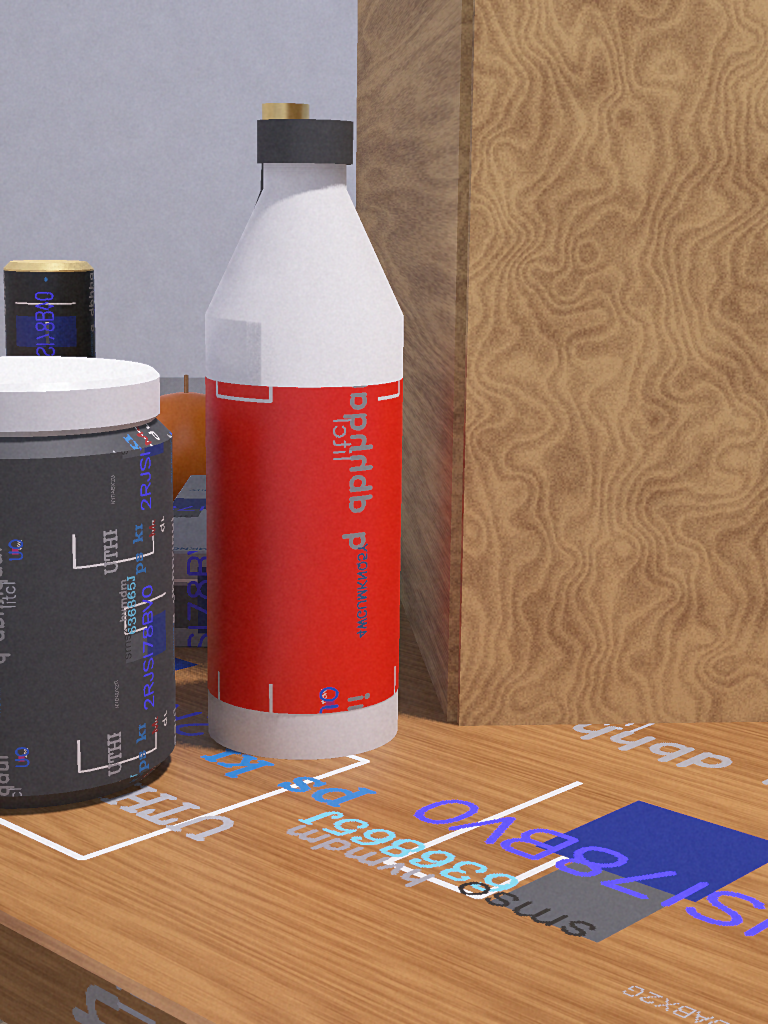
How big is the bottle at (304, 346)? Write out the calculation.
Real size ~ 19.8 cm
Edge pixels: (304, 119), (304, 759)
Apparent size = 759 - 119 = 640 px
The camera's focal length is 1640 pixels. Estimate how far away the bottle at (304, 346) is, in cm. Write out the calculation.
Depth = focal length * real size / apparent size = 1640 * 19.8 / 640 = 50.7 cm
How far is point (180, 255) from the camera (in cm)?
439.4
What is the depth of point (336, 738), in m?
0.519
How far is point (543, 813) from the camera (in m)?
0.475
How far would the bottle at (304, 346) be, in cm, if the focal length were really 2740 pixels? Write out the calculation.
Depth = focal length * real size / apparent size = 2740 * 19.8 / 640 = 84.8 cm
